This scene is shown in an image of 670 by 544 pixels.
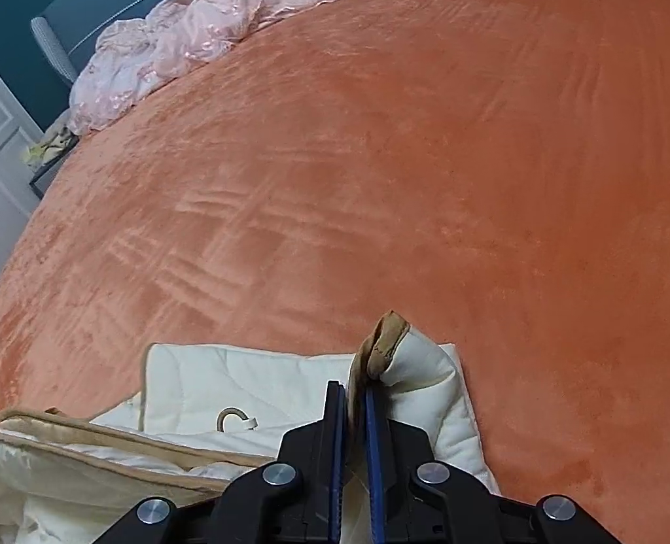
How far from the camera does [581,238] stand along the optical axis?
0.21 meters

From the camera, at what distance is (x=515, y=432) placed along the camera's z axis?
162mm

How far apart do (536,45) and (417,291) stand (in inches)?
15.11

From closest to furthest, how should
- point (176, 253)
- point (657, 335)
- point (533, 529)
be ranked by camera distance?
point (533, 529) < point (657, 335) < point (176, 253)

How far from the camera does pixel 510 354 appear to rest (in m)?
0.19

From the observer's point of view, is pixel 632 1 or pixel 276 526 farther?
pixel 632 1

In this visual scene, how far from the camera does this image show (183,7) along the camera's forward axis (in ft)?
3.37

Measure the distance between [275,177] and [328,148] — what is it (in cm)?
5.9

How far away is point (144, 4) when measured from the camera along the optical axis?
1.14 m

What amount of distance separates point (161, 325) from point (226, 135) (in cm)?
31.8

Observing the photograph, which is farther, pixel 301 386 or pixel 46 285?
pixel 46 285

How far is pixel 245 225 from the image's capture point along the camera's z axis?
1.179ft

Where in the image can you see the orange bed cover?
(483, 150)

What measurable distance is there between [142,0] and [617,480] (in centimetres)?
171.0

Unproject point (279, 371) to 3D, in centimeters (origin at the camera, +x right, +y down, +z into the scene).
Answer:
(-3.0, 5.2, 21.0)

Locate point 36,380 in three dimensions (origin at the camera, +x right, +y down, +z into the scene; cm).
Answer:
(-34.9, 11.9, 36.7)

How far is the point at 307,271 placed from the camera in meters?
0.29

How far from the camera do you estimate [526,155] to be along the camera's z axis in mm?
276
